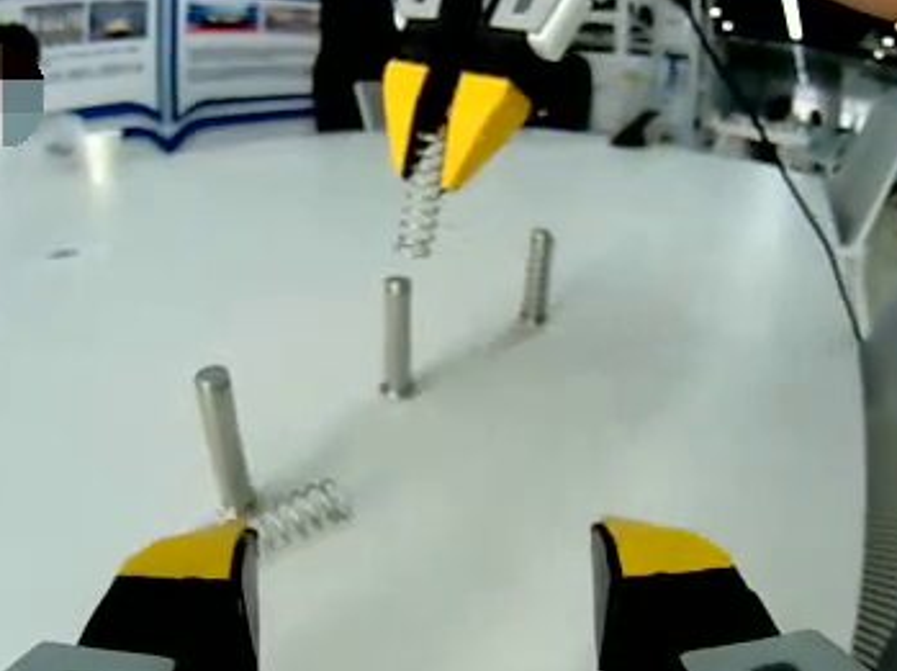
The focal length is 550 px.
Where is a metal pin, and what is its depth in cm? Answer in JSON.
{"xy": [214, 399], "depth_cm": 15.5}
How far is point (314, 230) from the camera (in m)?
0.52
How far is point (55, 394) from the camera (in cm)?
23.3
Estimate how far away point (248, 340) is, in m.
0.30
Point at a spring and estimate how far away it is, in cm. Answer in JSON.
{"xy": [420, 214], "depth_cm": 21.6}
